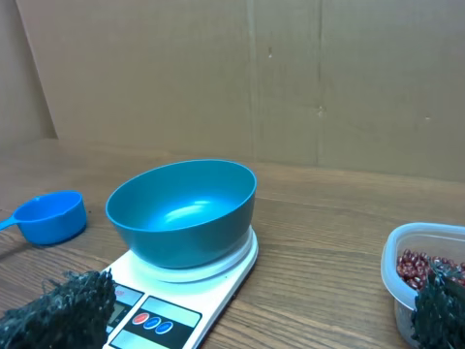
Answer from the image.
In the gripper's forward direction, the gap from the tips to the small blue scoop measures 28.0 cm.
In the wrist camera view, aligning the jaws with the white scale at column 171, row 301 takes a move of 9.8 cm left and 17.4 cm down.
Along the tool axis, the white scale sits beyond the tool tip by 15.7 cm.
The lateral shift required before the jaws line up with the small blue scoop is 30.7 cm left.
